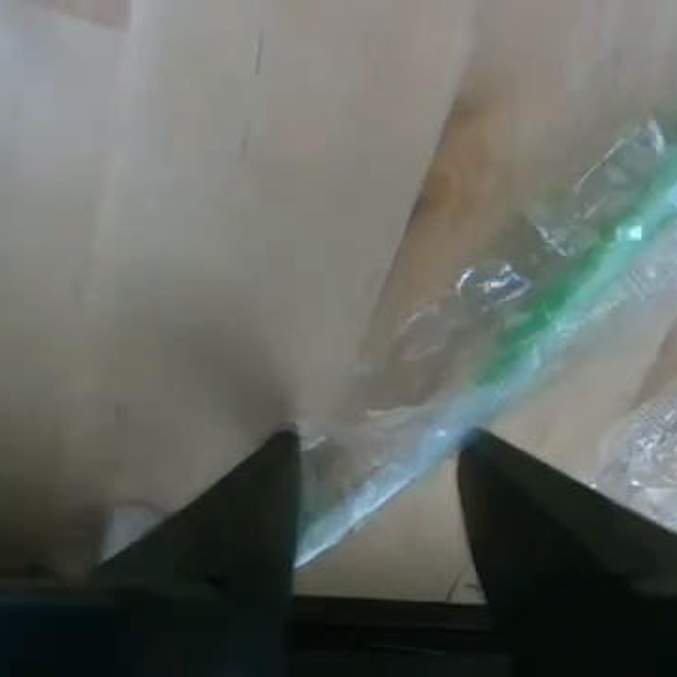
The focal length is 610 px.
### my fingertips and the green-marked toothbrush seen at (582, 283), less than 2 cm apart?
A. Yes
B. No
B

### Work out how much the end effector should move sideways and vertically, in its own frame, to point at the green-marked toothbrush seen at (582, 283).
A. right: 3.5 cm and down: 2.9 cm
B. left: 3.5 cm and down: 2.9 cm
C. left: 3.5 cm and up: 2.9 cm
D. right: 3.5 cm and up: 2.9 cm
D

